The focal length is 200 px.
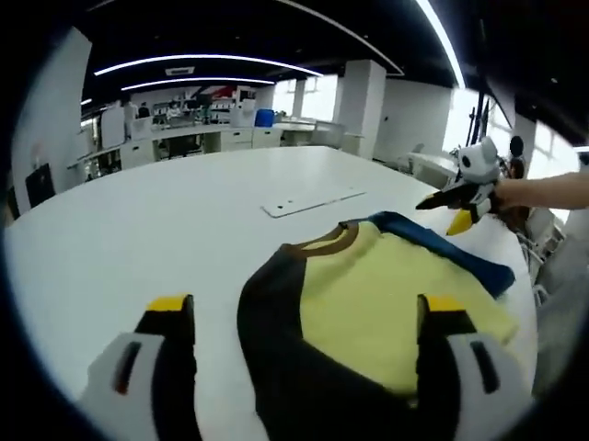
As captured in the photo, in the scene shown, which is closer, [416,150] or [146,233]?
[146,233]

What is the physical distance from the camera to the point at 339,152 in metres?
1.073

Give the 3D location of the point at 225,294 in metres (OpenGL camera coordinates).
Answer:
(-0.089, -0.091, -0.197)

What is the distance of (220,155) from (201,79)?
6.557 m

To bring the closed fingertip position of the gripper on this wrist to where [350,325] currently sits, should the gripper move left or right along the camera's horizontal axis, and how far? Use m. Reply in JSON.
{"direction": "right", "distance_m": 0.051}

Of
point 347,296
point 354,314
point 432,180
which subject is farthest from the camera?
point 432,180

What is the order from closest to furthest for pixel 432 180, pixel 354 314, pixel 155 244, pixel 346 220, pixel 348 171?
pixel 354 314, pixel 155 244, pixel 346 220, pixel 348 171, pixel 432 180

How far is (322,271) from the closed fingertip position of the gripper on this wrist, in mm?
112

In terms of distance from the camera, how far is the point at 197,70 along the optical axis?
13.827 feet

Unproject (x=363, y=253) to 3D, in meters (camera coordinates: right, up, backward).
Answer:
(0.089, -0.057, -0.277)

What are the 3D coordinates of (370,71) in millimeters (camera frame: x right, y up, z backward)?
(1544, 3330, -3362)

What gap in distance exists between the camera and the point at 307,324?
6.81 inches

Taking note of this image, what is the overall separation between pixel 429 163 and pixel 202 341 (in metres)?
2.423

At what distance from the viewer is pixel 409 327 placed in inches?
6.51

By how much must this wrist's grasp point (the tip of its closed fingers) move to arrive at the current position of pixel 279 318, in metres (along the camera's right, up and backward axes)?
(-0.021, -0.051, -0.046)

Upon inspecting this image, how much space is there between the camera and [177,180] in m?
0.475

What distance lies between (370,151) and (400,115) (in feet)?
4.847

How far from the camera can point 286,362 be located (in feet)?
0.418

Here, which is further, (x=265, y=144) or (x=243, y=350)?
(x=265, y=144)

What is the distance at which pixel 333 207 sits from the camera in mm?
425

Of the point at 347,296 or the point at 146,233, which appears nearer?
the point at 347,296

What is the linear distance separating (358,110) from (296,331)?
4719mm

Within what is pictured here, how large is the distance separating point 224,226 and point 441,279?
365 mm

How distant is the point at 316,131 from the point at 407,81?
12.386 ft

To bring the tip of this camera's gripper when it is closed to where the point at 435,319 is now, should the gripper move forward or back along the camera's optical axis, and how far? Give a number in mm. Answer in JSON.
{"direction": "back", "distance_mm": 55}

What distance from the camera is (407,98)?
3.996 metres

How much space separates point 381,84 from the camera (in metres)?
3.748
